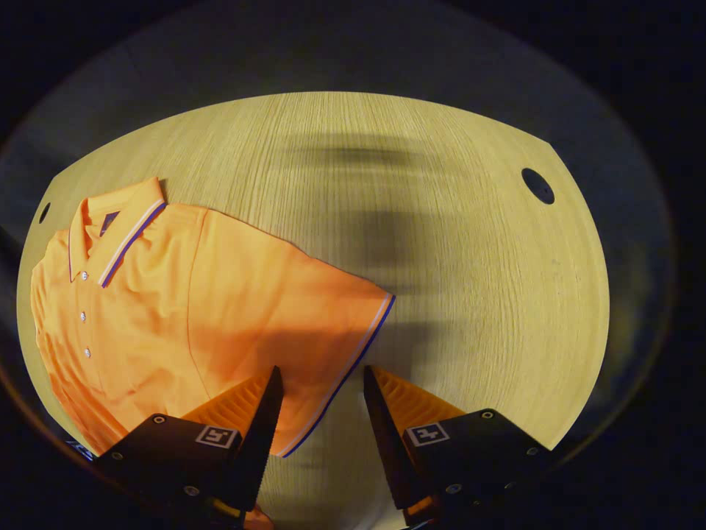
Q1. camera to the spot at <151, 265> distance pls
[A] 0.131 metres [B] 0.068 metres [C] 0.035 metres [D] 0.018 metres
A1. A

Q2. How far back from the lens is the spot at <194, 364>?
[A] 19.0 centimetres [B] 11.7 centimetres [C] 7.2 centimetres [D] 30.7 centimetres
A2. B

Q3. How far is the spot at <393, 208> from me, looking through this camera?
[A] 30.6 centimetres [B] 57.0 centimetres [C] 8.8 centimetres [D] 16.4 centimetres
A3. D

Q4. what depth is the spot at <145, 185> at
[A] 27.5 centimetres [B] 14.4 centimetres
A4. B

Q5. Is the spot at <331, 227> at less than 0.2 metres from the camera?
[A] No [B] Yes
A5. B

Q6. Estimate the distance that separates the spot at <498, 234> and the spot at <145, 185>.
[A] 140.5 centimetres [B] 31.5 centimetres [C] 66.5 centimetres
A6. B

